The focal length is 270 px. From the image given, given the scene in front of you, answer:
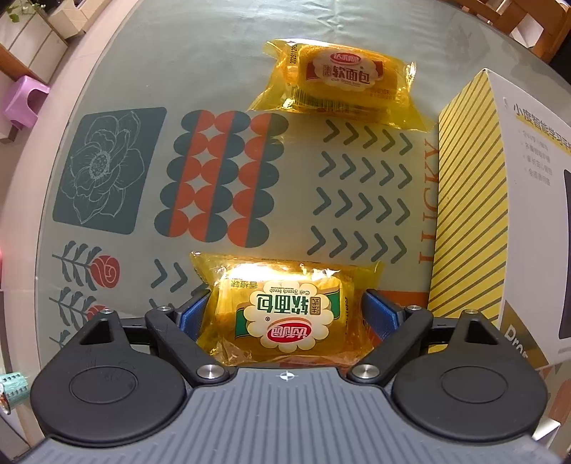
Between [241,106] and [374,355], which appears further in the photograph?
[241,106]

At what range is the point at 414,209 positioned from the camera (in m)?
0.165

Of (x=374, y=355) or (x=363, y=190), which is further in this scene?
(x=363, y=190)

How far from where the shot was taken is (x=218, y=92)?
174 millimetres

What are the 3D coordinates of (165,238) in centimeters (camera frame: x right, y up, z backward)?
(-8.1, -0.6, -16.1)

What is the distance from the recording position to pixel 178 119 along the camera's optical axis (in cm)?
17.1

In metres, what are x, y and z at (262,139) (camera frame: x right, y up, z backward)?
(-0.018, 0.060, -0.169)

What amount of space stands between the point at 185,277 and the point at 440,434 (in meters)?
0.157

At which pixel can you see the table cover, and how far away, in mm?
(250, 64), 177 mm

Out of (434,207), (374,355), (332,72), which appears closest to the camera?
(374,355)

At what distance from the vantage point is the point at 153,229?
0.530 ft

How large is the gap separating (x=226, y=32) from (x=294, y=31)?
6.0 centimetres

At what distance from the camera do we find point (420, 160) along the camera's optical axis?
0.557 ft

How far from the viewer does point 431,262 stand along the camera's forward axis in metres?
0.161

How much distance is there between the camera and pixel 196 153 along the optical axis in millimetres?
168

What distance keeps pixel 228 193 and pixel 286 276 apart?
72mm

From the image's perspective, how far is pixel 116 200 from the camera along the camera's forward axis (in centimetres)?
16.4

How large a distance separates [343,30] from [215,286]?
229 millimetres
